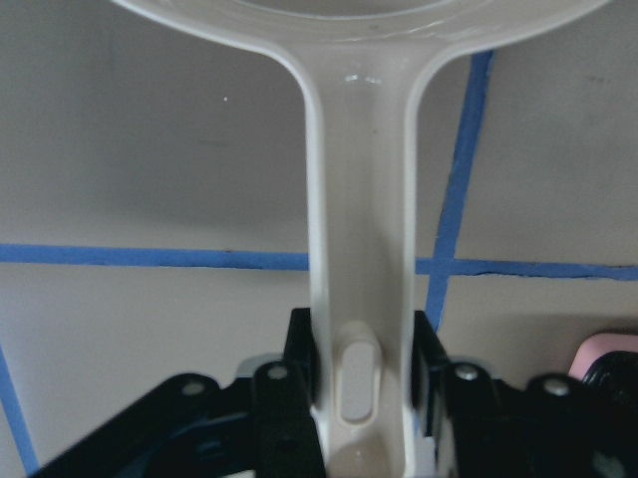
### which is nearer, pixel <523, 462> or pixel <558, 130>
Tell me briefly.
Pixel <523, 462> is closest.

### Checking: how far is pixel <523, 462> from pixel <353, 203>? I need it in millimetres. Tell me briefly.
roughly 96 mm

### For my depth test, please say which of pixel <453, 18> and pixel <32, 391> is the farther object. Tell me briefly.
Pixel <32, 391>, it's more distant.

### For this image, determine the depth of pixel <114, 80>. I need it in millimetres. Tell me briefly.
Pixel <114, 80> sits about 194 mm away.

